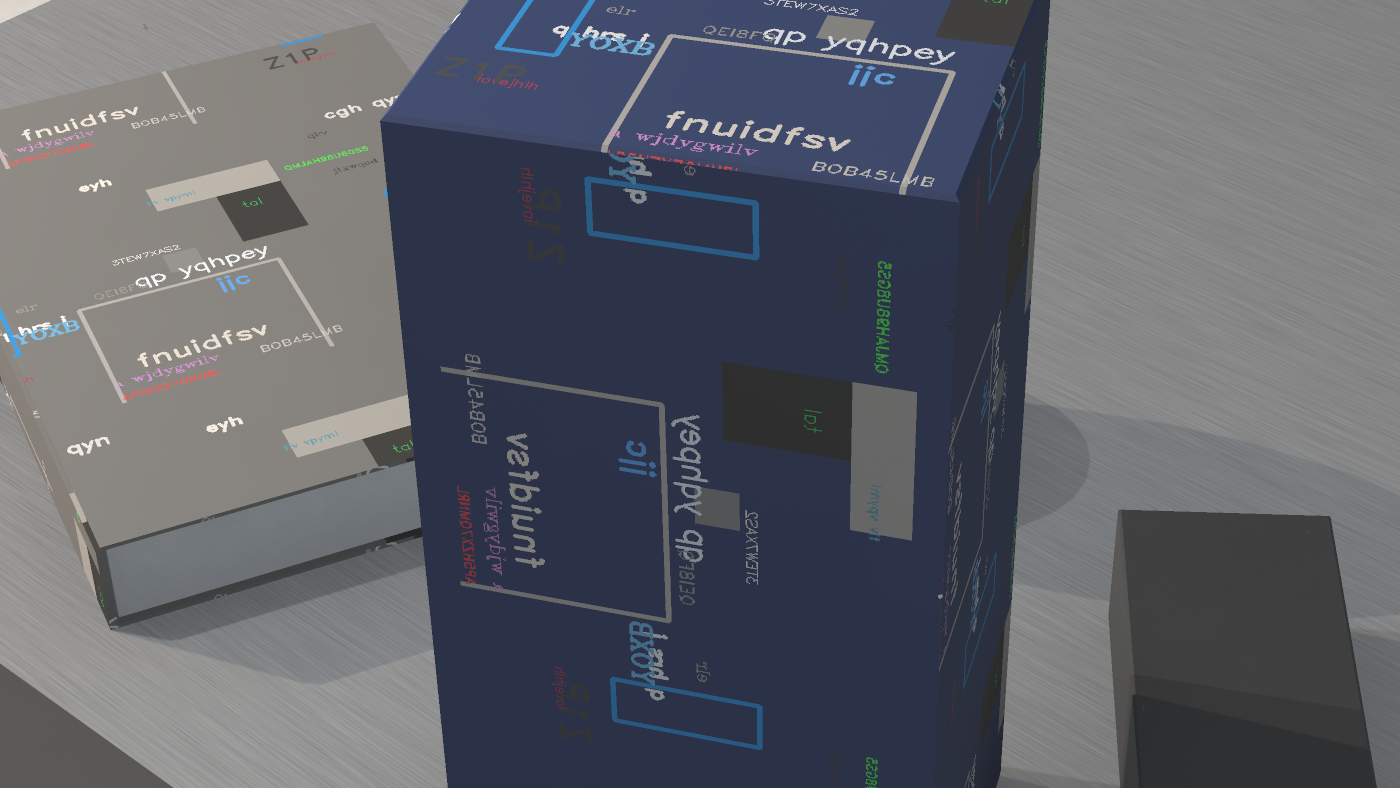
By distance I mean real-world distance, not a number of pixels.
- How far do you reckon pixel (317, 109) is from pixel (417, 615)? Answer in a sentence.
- distance from pixel (317, 109) to pixel (417, 615) is roughly 175 millimetres
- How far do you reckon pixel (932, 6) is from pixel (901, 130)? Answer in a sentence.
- distance from pixel (932, 6) to pixel (901, 130) is roughly 37 millimetres
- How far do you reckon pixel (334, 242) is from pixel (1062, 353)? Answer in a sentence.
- distance from pixel (334, 242) to pixel (1062, 353) is roughly 174 millimetres
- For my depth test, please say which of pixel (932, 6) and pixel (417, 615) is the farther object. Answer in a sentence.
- Of the two, pixel (932, 6) and pixel (417, 615), the farther is pixel (417, 615).
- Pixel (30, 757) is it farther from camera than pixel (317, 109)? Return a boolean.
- False
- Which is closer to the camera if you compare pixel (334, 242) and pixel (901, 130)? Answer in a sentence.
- Measured from the camera, the closer of pixel (334, 242) and pixel (901, 130) is pixel (901, 130).
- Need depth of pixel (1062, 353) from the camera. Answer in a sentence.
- The estimated depth of pixel (1062, 353) from the camera is 657 millimetres.
